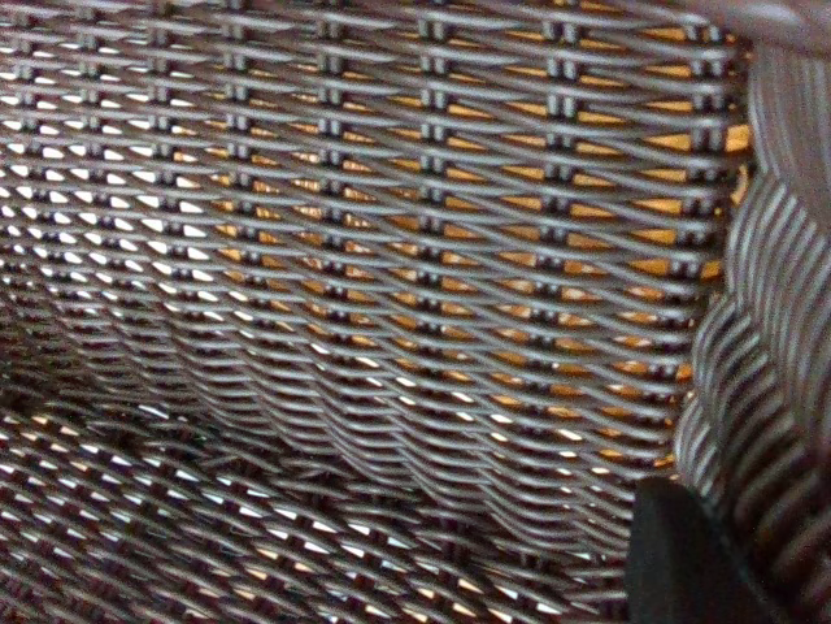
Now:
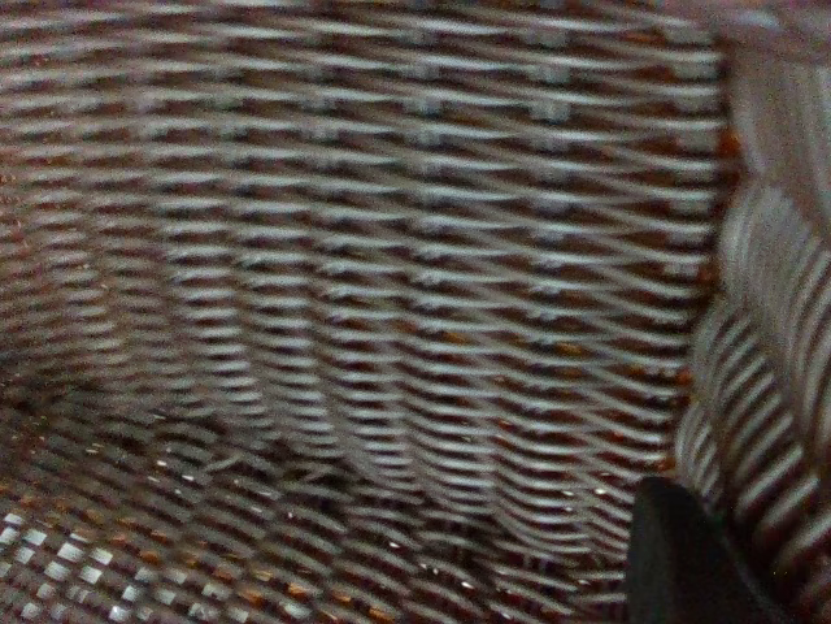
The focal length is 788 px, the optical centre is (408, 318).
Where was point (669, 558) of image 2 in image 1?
on the gripper
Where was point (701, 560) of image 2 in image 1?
on the gripper
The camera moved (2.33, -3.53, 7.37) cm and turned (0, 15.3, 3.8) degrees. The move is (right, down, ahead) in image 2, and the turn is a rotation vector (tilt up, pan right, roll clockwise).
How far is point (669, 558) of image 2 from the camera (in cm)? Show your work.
Match in image 1: it moves with the camera, so can't triangulate
Estimated depth ~ 9.8 cm
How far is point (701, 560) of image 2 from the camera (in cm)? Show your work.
Match in image 1: it moves with the camera, so can't triangulate
Estimated depth ~ 9.8 cm
